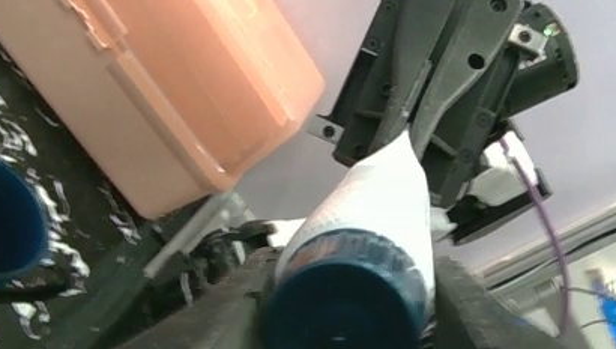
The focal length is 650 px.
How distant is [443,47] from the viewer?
0.280 metres

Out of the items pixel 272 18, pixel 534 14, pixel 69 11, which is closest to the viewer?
pixel 534 14

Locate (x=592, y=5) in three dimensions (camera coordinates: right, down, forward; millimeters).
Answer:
(338, -200, 745)

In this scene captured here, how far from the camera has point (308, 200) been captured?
2.969 feet

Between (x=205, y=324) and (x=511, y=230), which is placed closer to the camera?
(x=205, y=324)

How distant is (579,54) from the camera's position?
765 mm

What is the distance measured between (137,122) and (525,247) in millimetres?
528

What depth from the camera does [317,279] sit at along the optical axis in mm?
112

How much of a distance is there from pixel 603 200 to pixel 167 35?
0.578m

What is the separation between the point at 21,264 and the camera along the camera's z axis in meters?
0.419

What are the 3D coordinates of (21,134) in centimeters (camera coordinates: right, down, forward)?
(-26.8, -3.7, 63.5)

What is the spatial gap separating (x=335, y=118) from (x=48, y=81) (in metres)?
0.442

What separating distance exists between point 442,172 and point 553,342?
207 mm

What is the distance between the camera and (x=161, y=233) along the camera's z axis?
0.741m

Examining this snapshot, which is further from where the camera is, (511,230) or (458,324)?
(511,230)

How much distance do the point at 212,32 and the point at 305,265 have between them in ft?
1.748

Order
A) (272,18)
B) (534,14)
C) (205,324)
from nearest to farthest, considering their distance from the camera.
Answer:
(205,324) < (534,14) < (272,18)

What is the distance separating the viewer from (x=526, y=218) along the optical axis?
85.1cm

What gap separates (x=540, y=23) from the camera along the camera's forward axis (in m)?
0.373

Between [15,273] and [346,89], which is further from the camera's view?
[15,273]

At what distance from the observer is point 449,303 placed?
0.115 metres

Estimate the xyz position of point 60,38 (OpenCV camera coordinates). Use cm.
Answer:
(-23.3, -12.9, 64.0)

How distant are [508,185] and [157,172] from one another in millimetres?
351
